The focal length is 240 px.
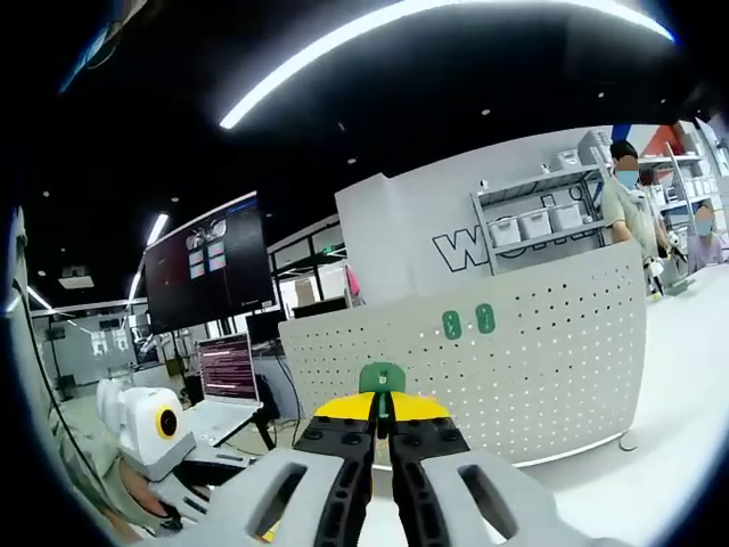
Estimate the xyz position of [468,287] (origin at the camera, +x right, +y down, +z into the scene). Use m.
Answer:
(0.131, 0.012, 0.332)

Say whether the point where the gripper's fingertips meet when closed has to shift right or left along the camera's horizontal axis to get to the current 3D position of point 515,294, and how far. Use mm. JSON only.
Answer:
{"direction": "right", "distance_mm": 184}

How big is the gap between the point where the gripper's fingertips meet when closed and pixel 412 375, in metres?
0.272

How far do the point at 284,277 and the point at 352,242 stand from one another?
2233 mm

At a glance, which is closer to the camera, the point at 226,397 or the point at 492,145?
the point at 226,397

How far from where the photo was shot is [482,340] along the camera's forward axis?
0.326 m

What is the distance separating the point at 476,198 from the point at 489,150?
110.4 cm

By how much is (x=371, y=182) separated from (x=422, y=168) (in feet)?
2.230

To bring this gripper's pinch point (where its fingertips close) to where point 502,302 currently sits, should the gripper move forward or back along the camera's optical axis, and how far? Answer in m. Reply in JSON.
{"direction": "forward", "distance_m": 0.184}

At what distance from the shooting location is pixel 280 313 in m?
2.910

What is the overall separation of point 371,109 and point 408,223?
4.755ft

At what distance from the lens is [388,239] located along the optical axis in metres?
2.840

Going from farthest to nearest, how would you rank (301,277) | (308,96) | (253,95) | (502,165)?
(301,277), (502,165), (308,96), (253,95)

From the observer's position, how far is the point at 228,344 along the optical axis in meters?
0.698

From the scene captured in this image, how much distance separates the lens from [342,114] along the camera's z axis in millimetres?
2049

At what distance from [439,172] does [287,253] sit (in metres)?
3.204

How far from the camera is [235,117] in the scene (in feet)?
3.937

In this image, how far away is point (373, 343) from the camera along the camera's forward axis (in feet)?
1.318

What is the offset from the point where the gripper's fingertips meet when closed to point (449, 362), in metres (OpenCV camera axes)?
(0.100, 0.074, 0.221)

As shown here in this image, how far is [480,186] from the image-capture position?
2.060 m

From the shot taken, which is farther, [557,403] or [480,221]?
[480,221]

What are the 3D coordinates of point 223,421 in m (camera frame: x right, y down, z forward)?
(-0.461, 0.423, 0.519)

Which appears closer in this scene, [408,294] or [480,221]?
[480,221]

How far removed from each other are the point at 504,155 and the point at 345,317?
300.6cm

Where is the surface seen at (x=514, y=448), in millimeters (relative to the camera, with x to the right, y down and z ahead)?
(243, 301, 300)

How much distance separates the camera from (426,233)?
9.322 ft

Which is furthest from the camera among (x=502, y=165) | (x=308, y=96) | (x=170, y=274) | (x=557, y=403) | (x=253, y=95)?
(x=502, y=165)
